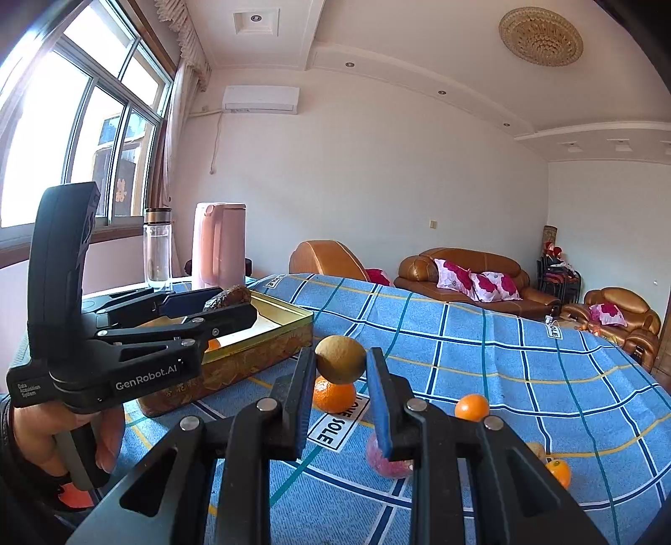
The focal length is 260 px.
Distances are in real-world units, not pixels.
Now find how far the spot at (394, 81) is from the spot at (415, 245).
204.1 centimetres.
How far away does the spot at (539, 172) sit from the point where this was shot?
302.4 centimetres.
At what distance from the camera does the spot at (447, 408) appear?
25.5 centimetres.
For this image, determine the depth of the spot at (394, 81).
224.8 centimetres.
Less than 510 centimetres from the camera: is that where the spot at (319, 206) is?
Yep.
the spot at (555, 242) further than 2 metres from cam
Yep.
